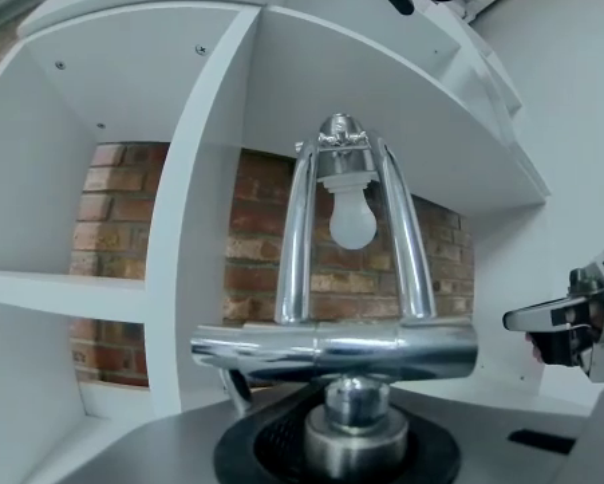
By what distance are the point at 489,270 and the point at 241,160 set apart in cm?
72.0

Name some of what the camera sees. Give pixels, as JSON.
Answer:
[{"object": "chrome lamp", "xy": [352, 329]}, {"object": "bare white bulb", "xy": [352, 217]}]

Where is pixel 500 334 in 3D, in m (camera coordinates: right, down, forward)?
(0.557, 0.243, 0.375)

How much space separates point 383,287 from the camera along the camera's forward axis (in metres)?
0.461

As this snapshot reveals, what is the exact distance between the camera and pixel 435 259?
0.533 m

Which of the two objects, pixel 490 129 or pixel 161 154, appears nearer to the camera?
pixel 490 129

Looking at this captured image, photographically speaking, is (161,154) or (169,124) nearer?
(169,124)

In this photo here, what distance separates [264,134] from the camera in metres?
0.318

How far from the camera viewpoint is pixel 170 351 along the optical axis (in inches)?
2.88

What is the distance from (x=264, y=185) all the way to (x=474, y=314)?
0.693 meters

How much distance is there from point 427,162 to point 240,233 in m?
0.379

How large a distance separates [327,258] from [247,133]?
0.924 ft

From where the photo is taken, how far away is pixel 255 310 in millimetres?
372

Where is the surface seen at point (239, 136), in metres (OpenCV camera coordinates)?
(-0.090, -0.151, 0.274)

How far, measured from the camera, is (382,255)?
0.475 metres

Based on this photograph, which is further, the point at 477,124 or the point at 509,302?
the point at 509,302

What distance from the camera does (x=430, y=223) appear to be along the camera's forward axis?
54.7 cm

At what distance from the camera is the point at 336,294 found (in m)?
0.423
